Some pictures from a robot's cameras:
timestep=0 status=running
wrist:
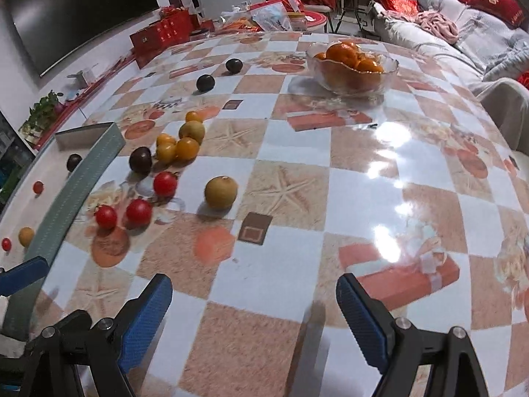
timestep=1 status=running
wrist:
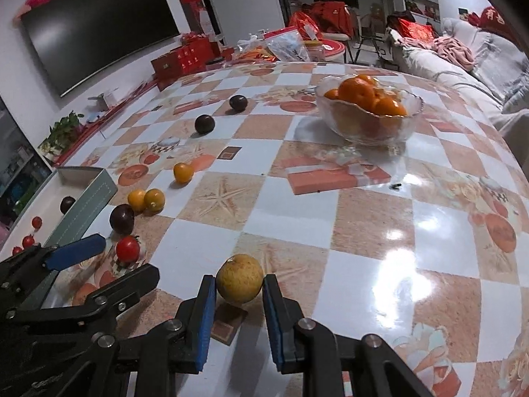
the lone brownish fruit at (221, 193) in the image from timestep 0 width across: 25 mm.
